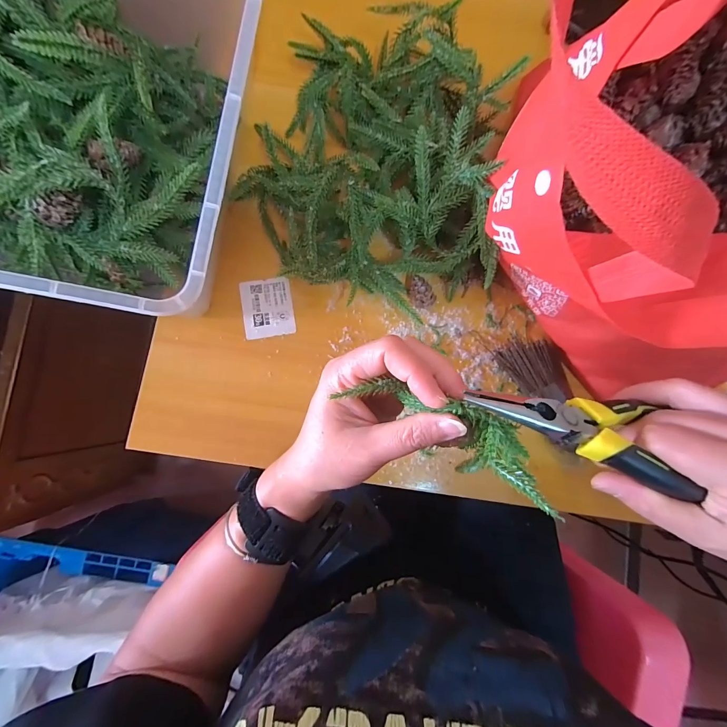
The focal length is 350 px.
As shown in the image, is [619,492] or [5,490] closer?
[619,492]

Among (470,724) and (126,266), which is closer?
(470,724)

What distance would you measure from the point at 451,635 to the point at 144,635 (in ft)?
0.68

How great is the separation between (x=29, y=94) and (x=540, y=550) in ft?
1.99

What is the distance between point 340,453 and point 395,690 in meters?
0.12

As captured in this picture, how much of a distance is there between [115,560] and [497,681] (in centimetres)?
53.8

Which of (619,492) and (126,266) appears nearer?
(619,492)

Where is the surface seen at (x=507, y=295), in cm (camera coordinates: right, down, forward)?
(15.2, -7.2, 36.5)

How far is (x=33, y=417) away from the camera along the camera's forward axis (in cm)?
46.0

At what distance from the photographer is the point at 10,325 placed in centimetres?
43.0

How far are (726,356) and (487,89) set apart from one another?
29.9cm

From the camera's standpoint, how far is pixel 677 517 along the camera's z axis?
0.565ft

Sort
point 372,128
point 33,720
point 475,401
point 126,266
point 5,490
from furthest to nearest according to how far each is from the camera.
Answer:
point 5,490 → point 372,128 → point 126,266 → point 33,720 → point 475,401

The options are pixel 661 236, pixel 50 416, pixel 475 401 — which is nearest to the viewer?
pixel 661 236

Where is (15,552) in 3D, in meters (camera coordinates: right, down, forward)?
(-0.496, 0.270, 0.493)

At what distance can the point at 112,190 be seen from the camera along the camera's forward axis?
233mm

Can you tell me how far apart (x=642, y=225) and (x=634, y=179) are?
1.6 centimetres

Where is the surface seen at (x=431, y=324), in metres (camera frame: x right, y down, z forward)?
(0.070, -0.040, 0.353)

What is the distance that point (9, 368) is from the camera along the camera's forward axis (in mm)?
428

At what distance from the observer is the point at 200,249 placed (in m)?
0.21

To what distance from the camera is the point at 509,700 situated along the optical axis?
0.18 m

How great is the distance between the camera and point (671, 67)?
264 mm

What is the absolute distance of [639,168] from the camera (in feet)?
0.32
